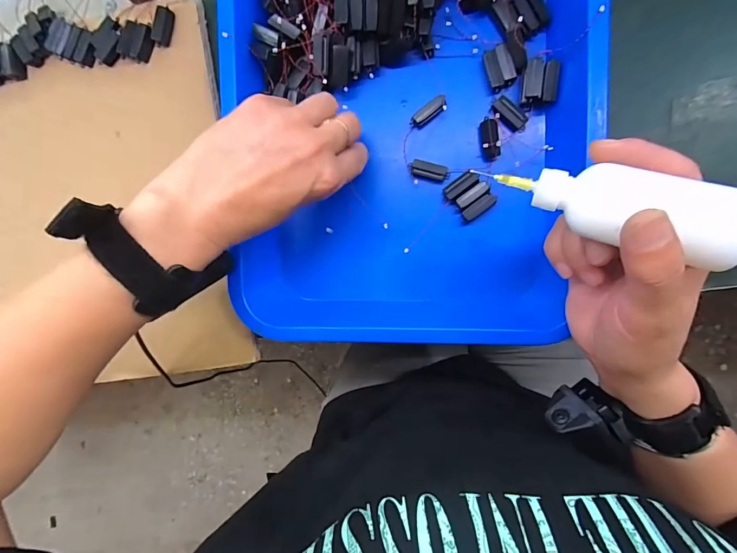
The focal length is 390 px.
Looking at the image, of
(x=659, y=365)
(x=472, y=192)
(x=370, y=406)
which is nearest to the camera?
(x=659, y=365)

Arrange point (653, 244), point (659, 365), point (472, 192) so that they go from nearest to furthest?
1. point (653, 244)
2. point (659, 365)
3. point (472, 192)

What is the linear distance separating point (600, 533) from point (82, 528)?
5.016 ft

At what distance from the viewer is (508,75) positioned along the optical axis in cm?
29.5

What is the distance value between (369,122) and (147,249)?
0.657 ft

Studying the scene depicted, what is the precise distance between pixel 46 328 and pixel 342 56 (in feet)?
0.83

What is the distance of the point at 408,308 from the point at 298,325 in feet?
0.30

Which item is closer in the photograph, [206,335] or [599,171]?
[599,171]

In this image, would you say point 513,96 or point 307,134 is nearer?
point 307,134

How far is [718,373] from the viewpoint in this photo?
966 millimetres

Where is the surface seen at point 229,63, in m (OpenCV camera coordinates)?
(-0.104, -0.160, 0.292)

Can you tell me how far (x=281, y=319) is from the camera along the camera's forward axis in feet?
1.03

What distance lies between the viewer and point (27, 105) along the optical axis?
1.370 ft

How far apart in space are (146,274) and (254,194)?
7.4cm

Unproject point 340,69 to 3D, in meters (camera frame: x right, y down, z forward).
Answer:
(-0.022, -0.157, 0.296)

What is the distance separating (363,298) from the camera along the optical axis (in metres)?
0.33

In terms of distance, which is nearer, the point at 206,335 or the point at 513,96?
the point at 513,96

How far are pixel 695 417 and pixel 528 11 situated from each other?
29.4cm

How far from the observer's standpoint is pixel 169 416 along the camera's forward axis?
45.55 inches

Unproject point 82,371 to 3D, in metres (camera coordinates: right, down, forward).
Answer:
(-0.156, 0.052, 0.216)

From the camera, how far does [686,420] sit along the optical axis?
0.779 feet

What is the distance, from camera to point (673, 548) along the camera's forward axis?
20.6 centimetres

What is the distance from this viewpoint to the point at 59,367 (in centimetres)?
20.4
